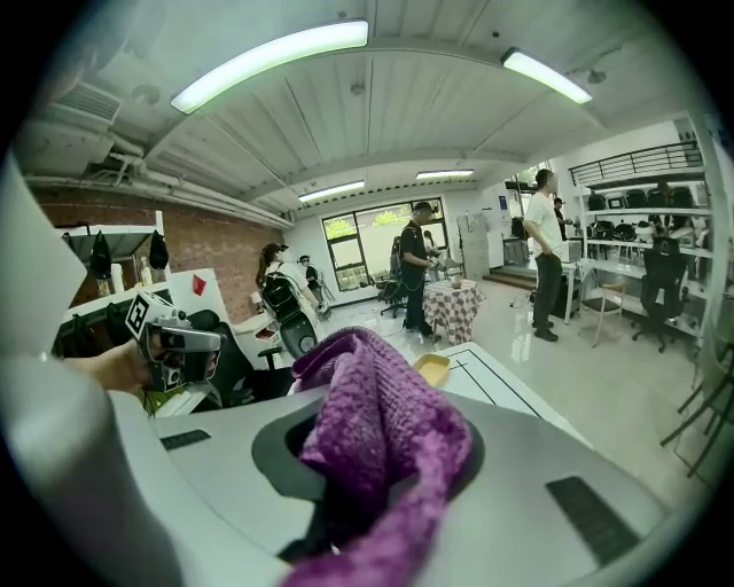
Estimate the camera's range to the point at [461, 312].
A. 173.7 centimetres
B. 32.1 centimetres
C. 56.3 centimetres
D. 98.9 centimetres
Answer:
A.
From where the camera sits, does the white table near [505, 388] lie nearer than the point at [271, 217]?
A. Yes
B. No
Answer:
A.
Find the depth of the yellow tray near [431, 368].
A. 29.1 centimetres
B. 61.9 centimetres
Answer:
B.
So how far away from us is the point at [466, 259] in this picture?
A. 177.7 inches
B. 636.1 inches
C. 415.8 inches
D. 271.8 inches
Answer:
A.
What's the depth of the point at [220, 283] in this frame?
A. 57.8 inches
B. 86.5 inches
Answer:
B.
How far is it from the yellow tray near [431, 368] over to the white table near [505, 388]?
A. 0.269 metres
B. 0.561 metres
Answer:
A.
